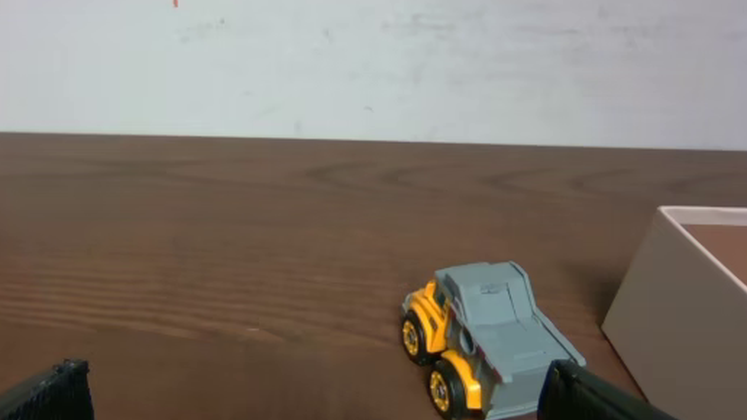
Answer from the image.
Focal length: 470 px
lateral correction for the truck: 3.5 inches right
forward gripper travel left to the truck: 5.0 inches
